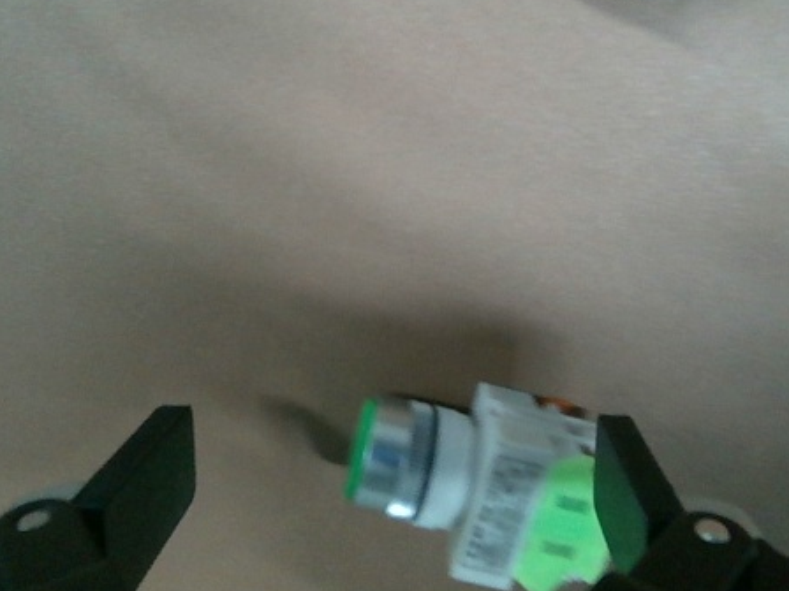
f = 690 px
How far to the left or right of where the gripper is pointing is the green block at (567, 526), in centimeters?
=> Right: 4.0 cm
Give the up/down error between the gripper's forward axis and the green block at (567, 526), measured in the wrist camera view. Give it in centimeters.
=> Down: 1.2 cm
